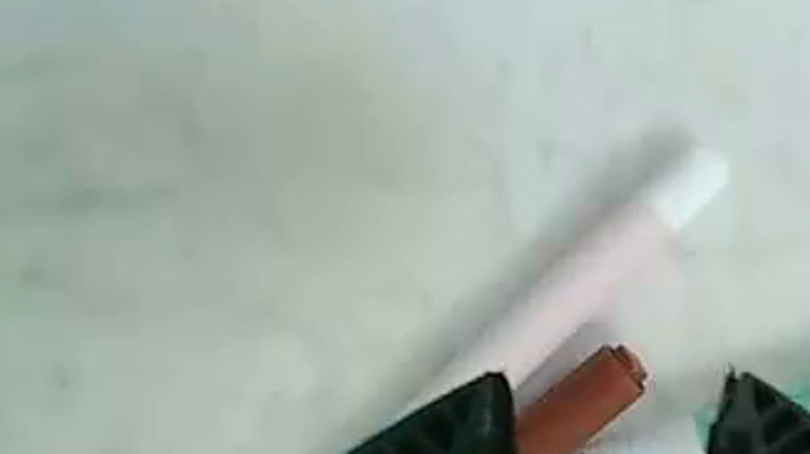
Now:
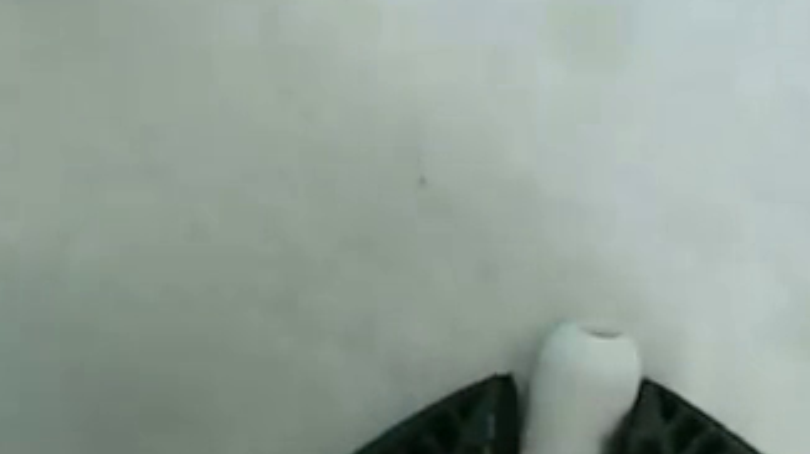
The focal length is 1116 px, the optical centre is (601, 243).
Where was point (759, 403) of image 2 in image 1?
[775, 276]
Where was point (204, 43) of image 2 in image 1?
[499, 13]
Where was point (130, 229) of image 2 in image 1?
[430, 110]
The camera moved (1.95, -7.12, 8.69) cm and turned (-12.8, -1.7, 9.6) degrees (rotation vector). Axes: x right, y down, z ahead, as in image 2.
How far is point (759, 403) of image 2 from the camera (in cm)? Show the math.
Match in image 1: (775, 276)
Lens distortion: small
Corrected for the turn = (775, 276) rotated by (12.8, 1.7, -9.6) degrees = (795, -9)
Parallax in y = -9 - 403 = -412 px
Pixels from centre = -9 - 243 = -252 px
Depth = (focal length × move down - pixels from centre × move ahead) / parallax = (1116 × (-7.12) - (-252) × 8.69) / (-412) = (-7945.92 - (-2189.88)) / (-412) = -5756.04 / (-412) = 14.0 cm
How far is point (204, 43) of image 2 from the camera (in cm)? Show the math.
Match in image 1: (499, 13)
Lens distortion: small
Corrected for the turn = (499, 13) rotated by (12.8, 1.7, -9.6) degrees = (465, -242)
Parallax in y = -242 - 43 = -285 px
Pixels from centre = -242 - 243 = -485 px
Depth = (focal length × move down - pixels from centre × move ahead) / parallax = (1116 × (-7.12) - (-485) × 8.69) / (-285) = (-7945.92 - (-4214.65)) / (-285) = -3731.27 / (-285) = 13.1 cm
